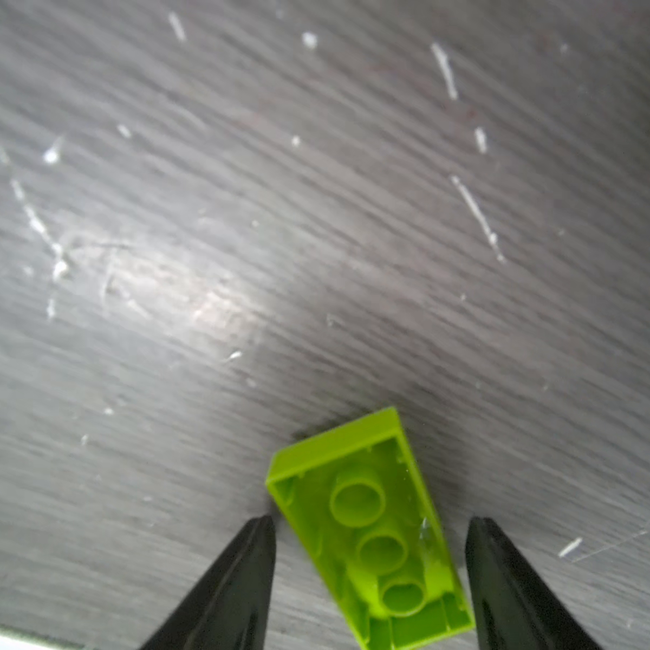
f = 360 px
How far must the fingertips go to be at the small lime-green square plastic brick located at 344,481? Measure in cm.

2.5

